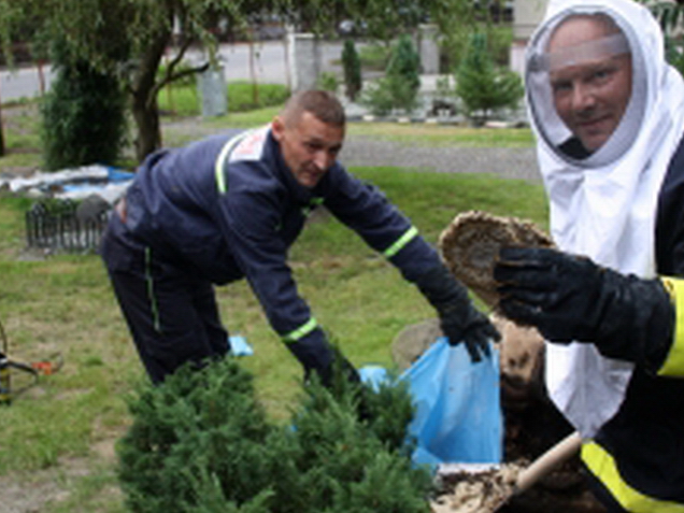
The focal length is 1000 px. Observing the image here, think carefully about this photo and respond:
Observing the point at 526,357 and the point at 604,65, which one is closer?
the point at 604,65

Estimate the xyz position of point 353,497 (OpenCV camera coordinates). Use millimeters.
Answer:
(27, 580, 2421)

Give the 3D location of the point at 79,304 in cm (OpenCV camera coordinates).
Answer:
(-194, 36, 743)

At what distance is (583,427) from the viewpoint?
2079mm

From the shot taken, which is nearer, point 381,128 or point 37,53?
point 37,53

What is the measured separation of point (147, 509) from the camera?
274 cm

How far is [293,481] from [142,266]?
1587 mm

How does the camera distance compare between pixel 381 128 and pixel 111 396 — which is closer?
pixel 111 396

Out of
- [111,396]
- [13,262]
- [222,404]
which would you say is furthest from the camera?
[13,262]

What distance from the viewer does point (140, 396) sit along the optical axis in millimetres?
3057

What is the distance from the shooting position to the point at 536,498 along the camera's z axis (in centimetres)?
350

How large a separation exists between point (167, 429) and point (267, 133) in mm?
1100

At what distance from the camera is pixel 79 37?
894 centimetres

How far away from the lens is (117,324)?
6.98 metres

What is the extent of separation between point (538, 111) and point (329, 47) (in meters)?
25.4

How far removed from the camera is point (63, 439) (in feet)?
16.3

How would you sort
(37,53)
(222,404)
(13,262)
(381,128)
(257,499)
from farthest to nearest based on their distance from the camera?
(381,128) > (37,53) > (13,262) > (222,404) > (257,499)

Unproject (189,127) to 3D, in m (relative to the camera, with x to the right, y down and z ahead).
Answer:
(-2.79, -2.36, 18.40)

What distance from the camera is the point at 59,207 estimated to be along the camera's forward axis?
30.8ft

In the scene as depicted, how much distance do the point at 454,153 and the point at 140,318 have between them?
35.8ft

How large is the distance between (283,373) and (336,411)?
3117 millimetres

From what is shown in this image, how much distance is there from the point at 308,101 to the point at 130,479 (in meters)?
1.33

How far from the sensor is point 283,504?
258 cm
